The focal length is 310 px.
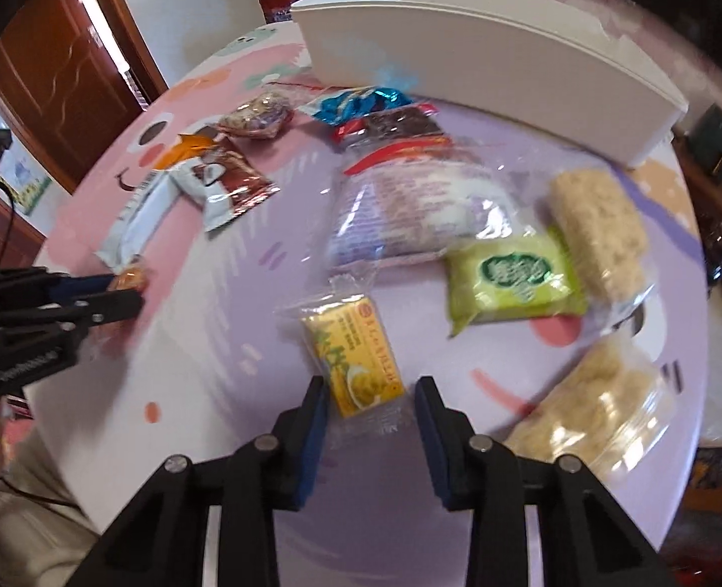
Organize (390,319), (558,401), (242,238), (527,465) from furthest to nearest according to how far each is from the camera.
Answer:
(242,238) → (390,319) → (558,401) → (527,465)

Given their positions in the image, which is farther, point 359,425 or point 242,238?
point 242,238

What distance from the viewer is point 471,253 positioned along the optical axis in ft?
0.413

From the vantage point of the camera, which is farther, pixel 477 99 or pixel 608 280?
pixel 477 99

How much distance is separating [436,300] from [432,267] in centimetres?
1.7

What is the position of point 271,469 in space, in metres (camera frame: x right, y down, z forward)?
(-0.024, 0.045, 0.068)

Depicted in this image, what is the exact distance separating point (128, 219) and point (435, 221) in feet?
0.674

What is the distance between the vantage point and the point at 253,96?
245 millimetres

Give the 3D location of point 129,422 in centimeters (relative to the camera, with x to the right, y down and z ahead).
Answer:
(-14.0, 7.5, 13.2)

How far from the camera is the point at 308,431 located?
82mm

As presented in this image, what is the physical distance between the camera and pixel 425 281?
0.145 metres

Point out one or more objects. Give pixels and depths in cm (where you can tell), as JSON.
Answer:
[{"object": "yellow wrapped snack", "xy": [353, 364], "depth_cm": 10.8}, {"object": "large clear bag", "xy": [411, 206]}, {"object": "blue packet", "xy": [358, 103], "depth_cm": 17.4}, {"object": "green packet", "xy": [514, 274], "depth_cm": 12.1}, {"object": "white bin", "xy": [476, 50], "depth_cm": 14.6}]

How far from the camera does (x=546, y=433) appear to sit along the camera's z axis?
0.292 feet

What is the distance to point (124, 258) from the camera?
165 millimetres

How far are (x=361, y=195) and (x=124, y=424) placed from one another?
186mm

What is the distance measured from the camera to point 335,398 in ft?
0.352

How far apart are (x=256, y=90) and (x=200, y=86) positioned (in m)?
0.122

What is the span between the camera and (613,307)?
0.103 metres
